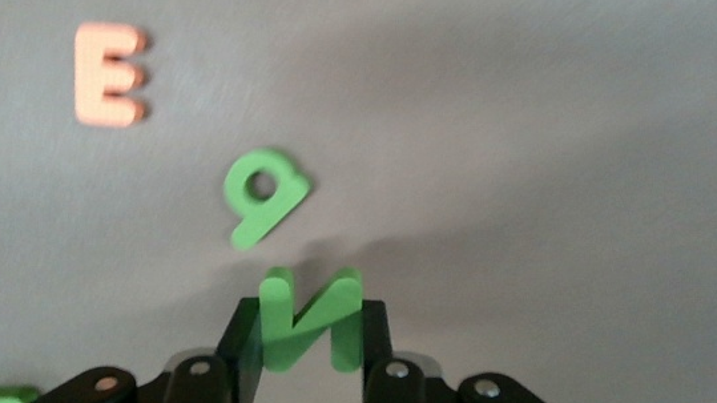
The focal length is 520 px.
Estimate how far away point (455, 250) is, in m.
0.18
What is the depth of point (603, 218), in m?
0.18
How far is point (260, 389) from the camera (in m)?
0.19
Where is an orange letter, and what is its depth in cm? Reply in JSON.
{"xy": [104, 77], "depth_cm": 16.7}
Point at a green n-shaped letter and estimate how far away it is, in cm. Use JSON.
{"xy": [290, 333], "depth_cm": 15.0}
